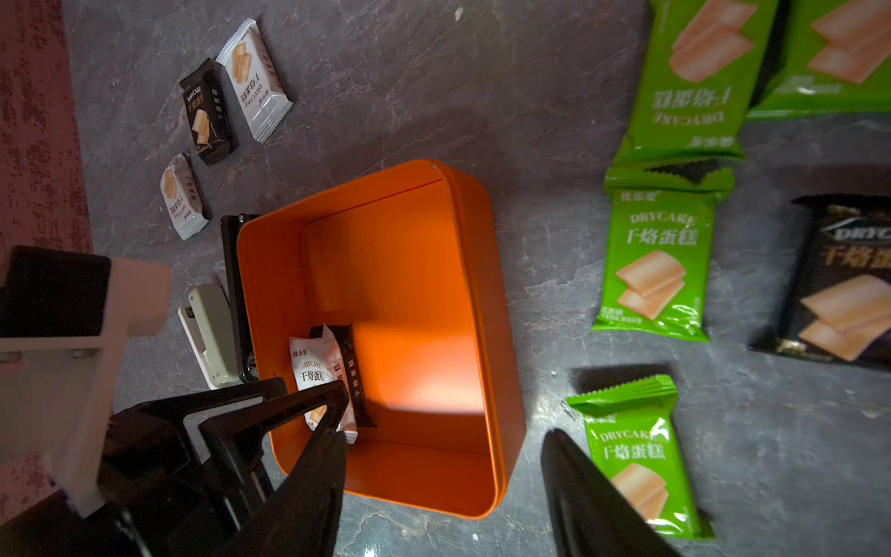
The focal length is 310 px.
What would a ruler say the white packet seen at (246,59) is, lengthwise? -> Estimated 88mm.
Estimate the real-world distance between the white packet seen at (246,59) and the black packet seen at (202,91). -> Around 71mm, point to point.
